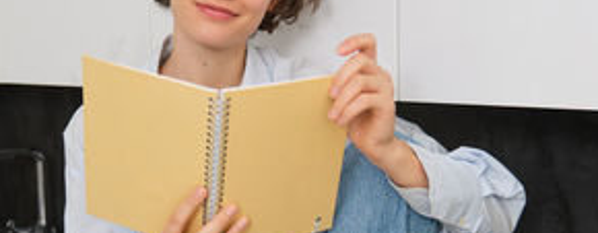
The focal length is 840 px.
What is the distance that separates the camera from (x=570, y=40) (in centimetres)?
95

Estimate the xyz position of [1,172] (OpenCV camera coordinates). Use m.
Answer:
(-0.90, 0.17, 2.54)

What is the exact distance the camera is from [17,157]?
2.48 meters

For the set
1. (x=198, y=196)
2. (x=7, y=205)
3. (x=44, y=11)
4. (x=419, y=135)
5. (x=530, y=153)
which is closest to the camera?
(x=198, y=196)

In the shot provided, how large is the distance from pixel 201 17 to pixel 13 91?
1.50 meters

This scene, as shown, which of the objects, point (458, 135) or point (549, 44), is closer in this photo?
point (549, 44)

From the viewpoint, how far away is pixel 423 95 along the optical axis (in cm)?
110

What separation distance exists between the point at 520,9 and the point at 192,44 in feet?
1.60

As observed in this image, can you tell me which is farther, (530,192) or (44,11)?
(44,11)

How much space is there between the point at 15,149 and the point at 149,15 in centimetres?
102

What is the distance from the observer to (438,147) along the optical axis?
121cm

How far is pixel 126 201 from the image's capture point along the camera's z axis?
3.23 ft

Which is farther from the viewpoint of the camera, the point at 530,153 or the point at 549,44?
the point at 530,153

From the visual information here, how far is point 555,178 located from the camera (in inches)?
55.1

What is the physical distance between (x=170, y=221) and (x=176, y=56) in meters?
0.39

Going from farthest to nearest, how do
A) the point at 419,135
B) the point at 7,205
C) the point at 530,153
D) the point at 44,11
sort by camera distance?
1. the point at 7,205
2. the point at 44,11
3. the point at 530,153
4. the point at 419,135

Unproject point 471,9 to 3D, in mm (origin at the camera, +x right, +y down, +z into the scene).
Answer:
(214, -133, 1038)

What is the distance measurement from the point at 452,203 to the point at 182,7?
1.48 ft

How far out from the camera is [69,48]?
1694 mm

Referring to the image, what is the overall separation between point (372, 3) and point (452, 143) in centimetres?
44

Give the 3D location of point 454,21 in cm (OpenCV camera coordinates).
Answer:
(20, -12, 106)

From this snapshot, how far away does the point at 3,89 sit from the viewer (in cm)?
250

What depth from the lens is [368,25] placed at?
116 cm
